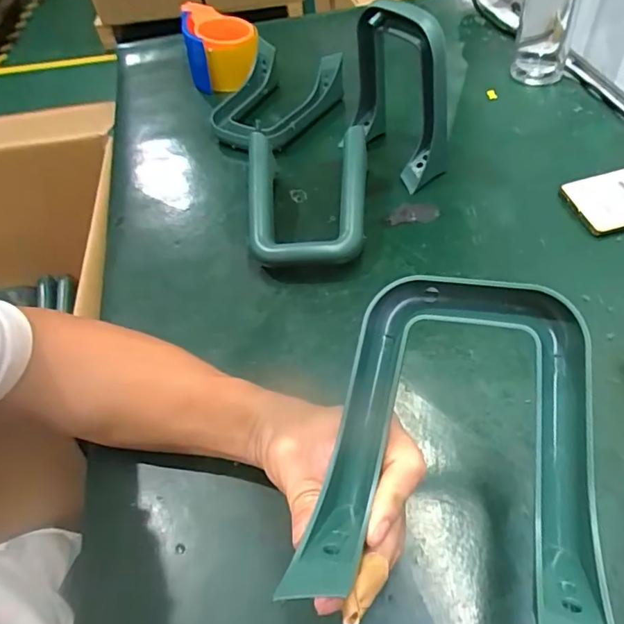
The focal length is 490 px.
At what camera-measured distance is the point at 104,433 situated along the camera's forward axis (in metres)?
0.357

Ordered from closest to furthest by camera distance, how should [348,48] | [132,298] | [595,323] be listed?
1. [595,323]
2. [132,298]
3. [348,48]

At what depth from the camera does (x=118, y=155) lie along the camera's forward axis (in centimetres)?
65.2

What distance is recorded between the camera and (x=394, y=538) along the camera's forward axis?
238mm

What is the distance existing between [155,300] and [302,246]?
15.0 cm

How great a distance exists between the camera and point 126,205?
1.861 feet

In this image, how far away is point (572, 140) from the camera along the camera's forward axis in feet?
1.783

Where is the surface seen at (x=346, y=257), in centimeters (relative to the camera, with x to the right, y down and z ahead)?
(3.3, -4.9, 44.8)

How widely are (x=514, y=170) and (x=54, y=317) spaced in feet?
1.541

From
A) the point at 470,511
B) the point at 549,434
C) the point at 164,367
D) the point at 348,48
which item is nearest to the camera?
the point at 549,434

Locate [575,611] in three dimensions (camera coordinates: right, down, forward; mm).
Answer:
(102, 116, 185)

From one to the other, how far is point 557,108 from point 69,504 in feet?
2.281

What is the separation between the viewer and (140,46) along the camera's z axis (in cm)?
79.0

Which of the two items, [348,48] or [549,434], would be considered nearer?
[549,434]

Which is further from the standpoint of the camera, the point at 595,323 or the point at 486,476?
the point at 595,323

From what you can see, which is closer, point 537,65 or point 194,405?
point 194,405

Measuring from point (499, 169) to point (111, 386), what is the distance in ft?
1.465

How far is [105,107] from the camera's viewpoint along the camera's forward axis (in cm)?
77.2

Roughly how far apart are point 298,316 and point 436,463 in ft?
0.561

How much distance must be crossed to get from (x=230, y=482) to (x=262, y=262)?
0.205 metres

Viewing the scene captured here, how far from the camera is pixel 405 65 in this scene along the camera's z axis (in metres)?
0.662

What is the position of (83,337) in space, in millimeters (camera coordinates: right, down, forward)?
(-161, 18, 366)

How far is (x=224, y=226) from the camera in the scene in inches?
21.00
